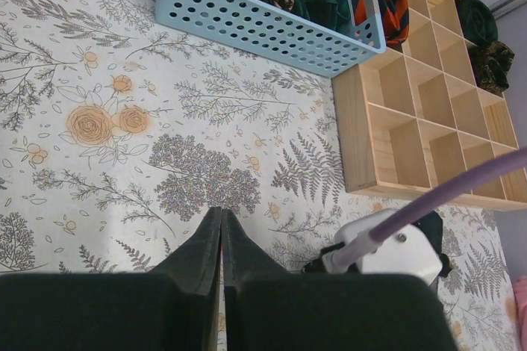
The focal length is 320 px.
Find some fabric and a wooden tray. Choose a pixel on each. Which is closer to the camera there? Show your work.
Fabric: pixel (490, 57), depth ≈ 63.8 cm
Wooden tray: pixel (425, 126), depth ≈ 49.6 cm
Depths: 49.6 < 63.8
Answer: wooden tray
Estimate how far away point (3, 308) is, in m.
0.031
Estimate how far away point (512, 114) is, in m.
0.653
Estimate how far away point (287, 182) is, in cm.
38.7
